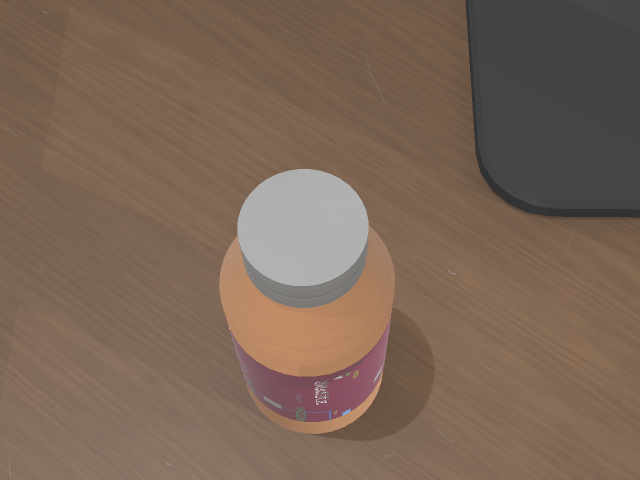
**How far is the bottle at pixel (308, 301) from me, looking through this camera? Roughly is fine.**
0.21 m or so.

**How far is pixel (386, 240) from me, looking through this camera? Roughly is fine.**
0.32 m or so.

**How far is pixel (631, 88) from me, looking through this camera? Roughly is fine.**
0.33 m or so.

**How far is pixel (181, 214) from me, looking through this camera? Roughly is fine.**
0.32 m or so.

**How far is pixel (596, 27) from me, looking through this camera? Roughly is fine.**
0.34 m or so.

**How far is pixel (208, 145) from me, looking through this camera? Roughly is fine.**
0.34 m or so.

